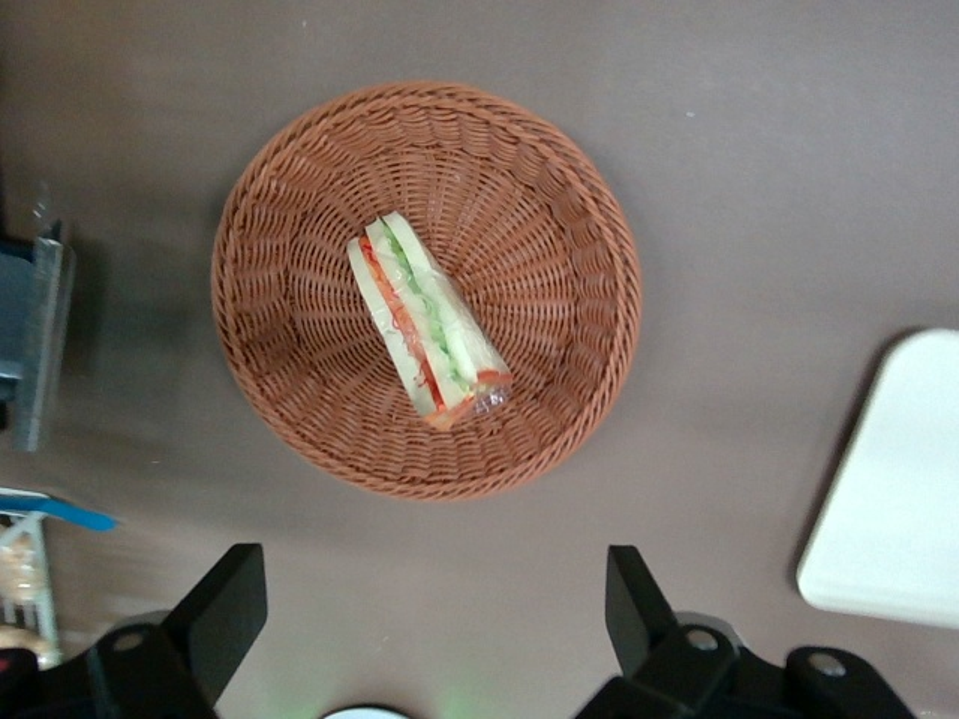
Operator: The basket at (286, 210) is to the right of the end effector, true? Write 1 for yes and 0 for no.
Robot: 0
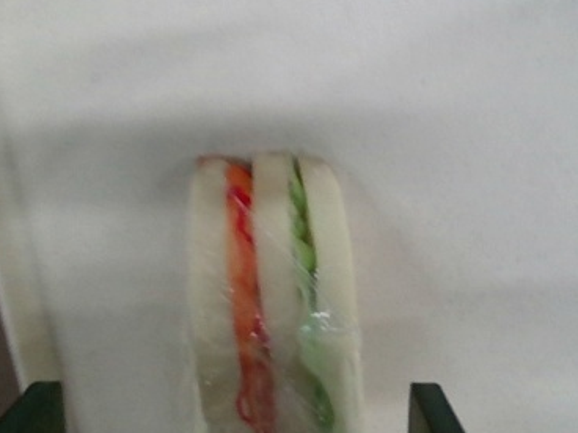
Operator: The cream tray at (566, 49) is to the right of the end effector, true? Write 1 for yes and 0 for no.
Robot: 1
